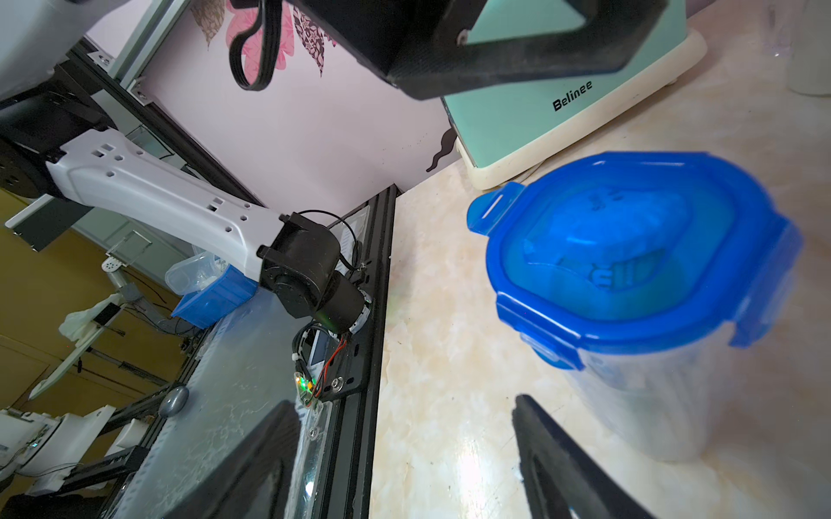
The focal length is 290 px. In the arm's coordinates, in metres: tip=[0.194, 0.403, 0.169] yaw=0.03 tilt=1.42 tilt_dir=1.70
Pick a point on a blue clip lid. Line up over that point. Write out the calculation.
Blue clip lid: at (642, 247)
Going straight down, the gripper lands: below the image
Offset right in the image ≈ 0.087 m
Offset up in the image ≈ 0.032 m
Image right, in the arm's axes = (cos(yaw), sin(yaw)) = (cos(0.03), sin(0.03)) = (1.000, 0.030)
Image up, in the arm's axes = (-sin(yaw), cos(yaw)) = (-0.030, 1.000)
Move = offset right × image right + offset up × image up = 0.087 × (1.000, 0.030) + 0.032 × (-0.030, 1.000) = (0.086, 0.035) m
Target = tip + move = (0.194, 0.403) + (0.086, 0.035) = (0.280, 0.438) m
Distance to move = √(0.086² + 0.035²) = 0.093 m
Lined up before the move (within 0.02 m)? 0.093 ≥ 0.02, so no
